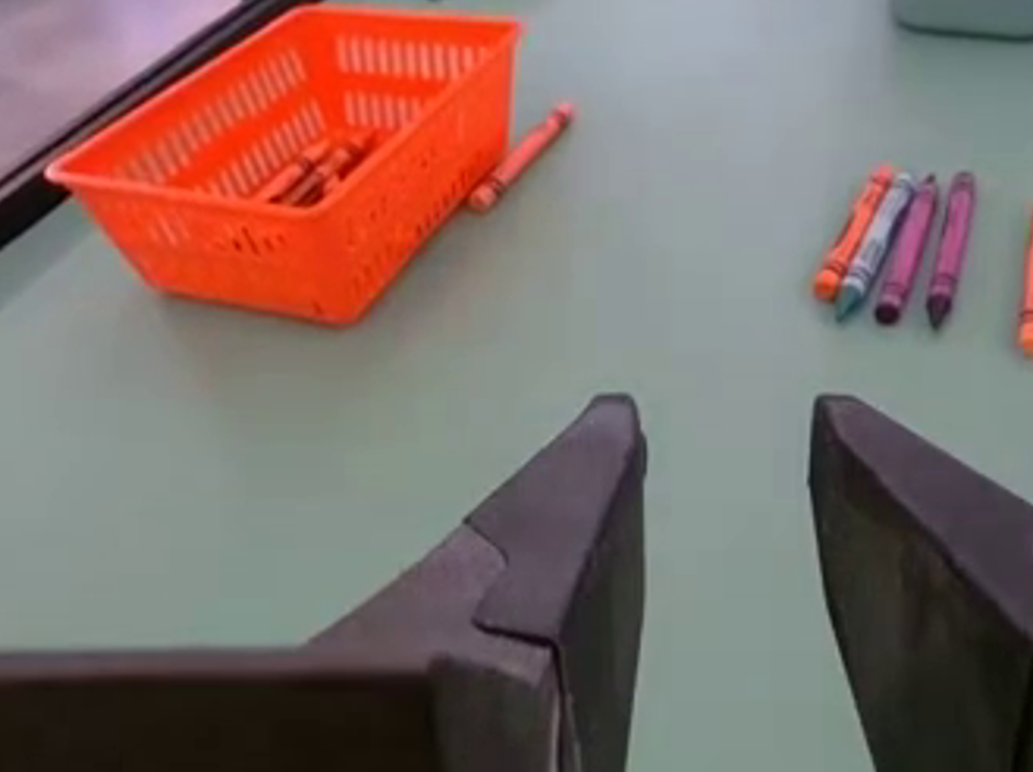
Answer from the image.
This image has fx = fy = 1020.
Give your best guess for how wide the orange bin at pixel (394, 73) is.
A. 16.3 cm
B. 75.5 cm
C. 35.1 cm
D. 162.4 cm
A.
